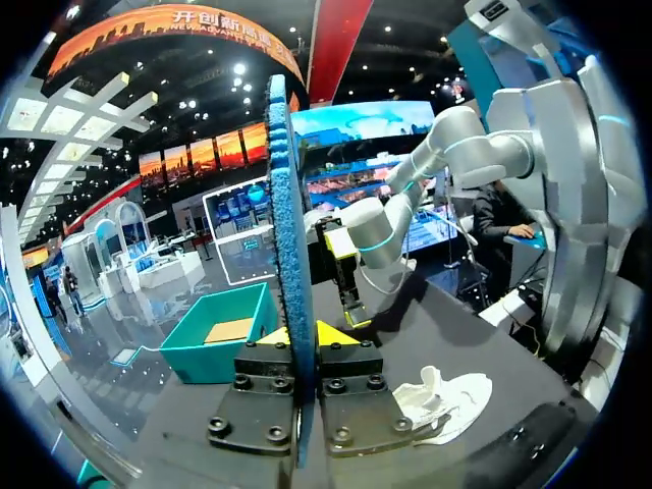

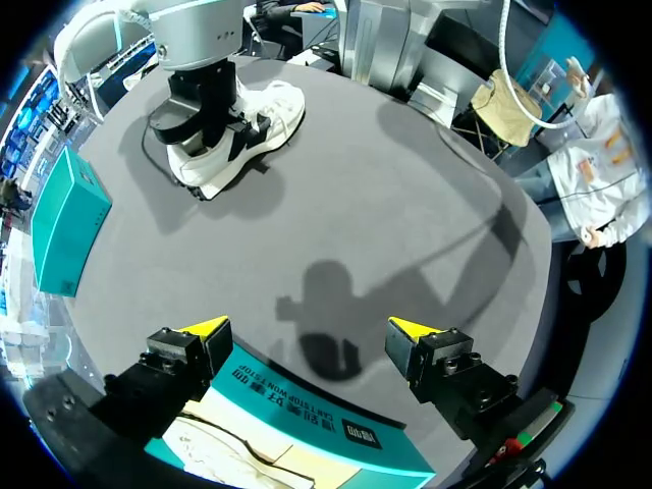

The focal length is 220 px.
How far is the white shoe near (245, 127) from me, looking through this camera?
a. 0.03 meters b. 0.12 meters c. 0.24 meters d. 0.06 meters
c
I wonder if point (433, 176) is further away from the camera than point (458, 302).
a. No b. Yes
b
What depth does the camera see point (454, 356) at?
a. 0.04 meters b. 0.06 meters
b
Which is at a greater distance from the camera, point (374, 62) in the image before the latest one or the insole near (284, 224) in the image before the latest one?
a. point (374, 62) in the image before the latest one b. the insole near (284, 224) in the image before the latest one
a
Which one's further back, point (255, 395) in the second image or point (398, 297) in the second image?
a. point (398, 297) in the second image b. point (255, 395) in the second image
a
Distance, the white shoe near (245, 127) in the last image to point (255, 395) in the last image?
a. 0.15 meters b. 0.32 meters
b
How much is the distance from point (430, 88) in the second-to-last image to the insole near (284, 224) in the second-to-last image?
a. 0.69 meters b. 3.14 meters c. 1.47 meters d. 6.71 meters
d
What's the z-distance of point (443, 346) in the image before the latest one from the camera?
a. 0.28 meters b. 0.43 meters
b
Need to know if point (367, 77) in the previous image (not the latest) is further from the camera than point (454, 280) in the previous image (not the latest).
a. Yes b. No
a
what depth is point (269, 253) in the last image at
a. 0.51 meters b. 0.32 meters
b
